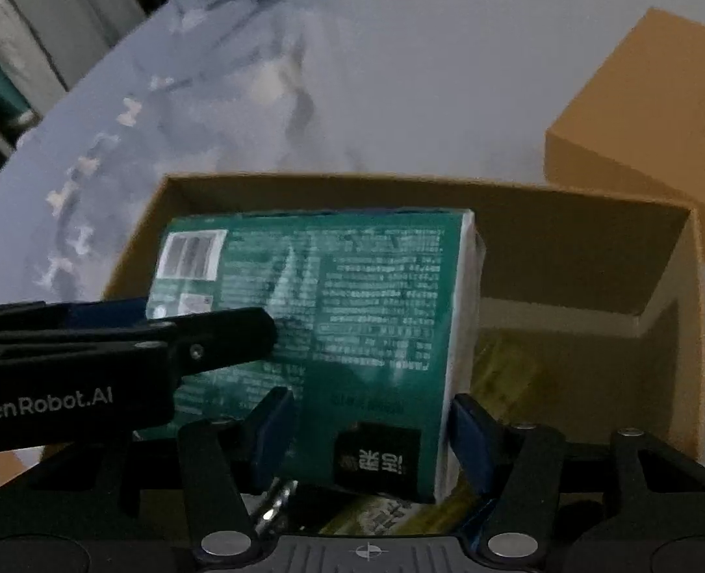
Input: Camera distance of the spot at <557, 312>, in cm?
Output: 26.5 cm
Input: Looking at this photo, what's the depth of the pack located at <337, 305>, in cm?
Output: 14.1 cm
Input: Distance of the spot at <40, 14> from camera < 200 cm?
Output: yes
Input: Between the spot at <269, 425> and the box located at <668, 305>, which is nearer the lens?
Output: the spot at <269, 425>
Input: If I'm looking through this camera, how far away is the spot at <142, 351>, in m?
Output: 0.099 m
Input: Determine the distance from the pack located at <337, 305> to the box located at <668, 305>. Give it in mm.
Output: 154 mm
